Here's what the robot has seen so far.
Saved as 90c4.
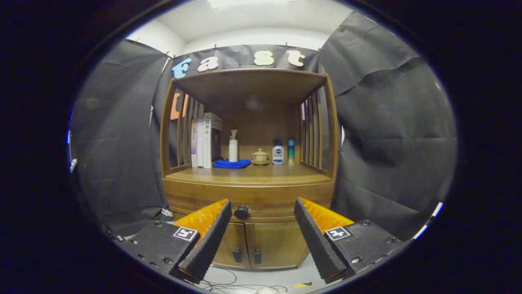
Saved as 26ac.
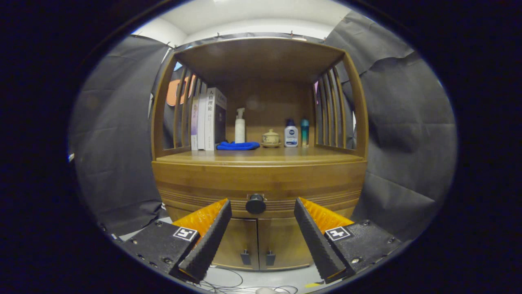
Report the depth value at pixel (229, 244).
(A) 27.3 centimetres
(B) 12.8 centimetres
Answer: (A)
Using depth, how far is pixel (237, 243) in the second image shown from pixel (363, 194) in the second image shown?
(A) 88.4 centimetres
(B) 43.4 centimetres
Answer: (A)
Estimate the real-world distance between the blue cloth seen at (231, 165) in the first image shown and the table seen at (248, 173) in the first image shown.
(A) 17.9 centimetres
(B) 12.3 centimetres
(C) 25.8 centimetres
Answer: (B)
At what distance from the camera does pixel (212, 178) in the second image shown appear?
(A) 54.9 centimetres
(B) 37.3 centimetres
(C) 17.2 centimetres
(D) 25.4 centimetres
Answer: (D)
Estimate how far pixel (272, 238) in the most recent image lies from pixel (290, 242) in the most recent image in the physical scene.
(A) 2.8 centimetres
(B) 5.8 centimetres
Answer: (B)
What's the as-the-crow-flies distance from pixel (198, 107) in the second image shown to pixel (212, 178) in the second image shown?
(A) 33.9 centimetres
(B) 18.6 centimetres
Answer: (A)
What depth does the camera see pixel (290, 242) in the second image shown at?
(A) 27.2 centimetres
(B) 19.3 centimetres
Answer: (A)
